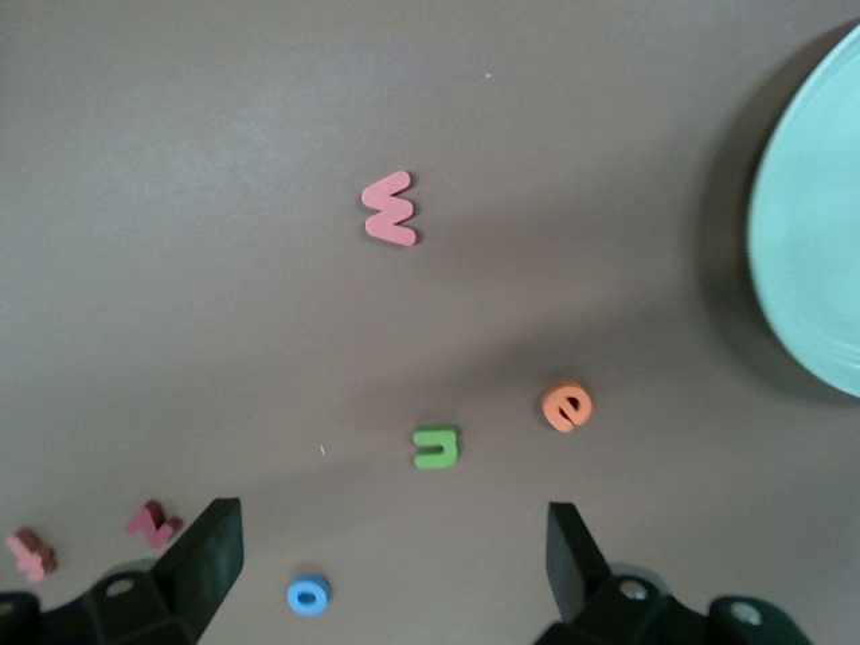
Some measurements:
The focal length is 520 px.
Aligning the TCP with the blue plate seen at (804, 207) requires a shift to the right.
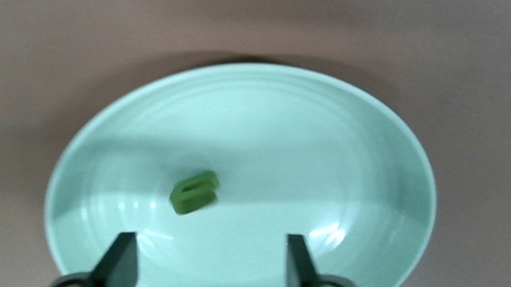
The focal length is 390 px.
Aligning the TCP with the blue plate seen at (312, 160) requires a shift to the right.
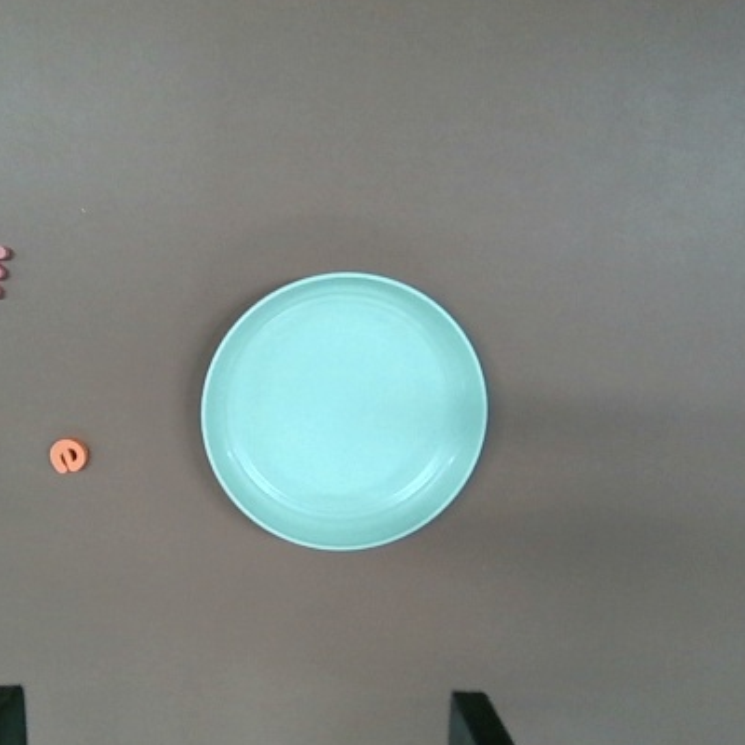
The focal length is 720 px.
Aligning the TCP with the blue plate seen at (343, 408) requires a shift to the right.
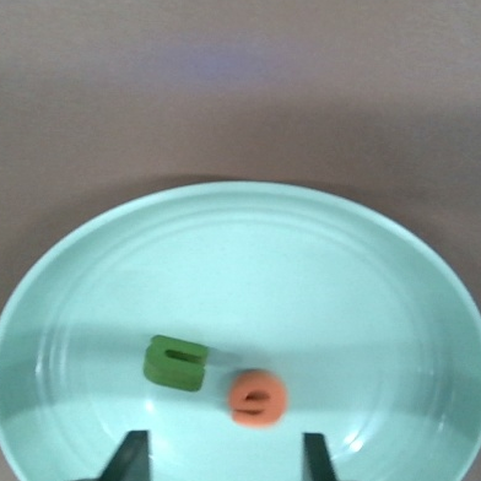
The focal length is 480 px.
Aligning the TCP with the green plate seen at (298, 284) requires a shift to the right.
